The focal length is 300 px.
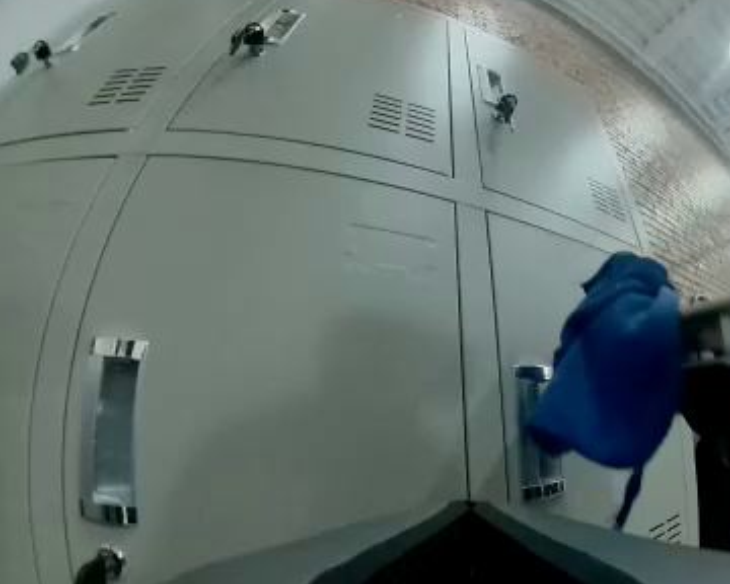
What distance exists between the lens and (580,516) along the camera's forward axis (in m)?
0.158

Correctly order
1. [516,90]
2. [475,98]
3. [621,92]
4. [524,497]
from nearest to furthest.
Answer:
[524,497], [475,98], [516,90], [621,92]

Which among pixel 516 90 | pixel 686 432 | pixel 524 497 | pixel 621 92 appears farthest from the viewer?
pixel 621 92

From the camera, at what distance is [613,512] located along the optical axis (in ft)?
0.520

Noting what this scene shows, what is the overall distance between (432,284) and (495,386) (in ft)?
0.296

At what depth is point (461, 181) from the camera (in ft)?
0.935

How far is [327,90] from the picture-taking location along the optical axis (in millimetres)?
312

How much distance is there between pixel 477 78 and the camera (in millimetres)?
392

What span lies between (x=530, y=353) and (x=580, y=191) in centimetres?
25.8

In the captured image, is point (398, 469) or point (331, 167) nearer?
point (398, 469)

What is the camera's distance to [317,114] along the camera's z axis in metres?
0.292

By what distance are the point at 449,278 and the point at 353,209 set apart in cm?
9.1

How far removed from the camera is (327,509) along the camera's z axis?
6.12 inches

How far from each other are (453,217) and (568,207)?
0.167m

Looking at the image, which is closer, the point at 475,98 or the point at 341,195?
the point at 341,195

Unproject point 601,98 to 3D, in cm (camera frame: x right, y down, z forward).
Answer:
(191.1, -190.4, 208.4)

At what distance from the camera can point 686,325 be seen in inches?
3.90

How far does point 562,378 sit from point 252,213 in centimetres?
23.3

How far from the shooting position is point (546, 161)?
33.8cm

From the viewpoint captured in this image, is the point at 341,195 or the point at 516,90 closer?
the point at 341,195

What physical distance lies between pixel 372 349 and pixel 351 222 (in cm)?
10.0

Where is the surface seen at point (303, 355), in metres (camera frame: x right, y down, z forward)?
(-0.039, 0.038, 0.195)

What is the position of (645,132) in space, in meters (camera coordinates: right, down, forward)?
(2.413, -1.694, 2.011)
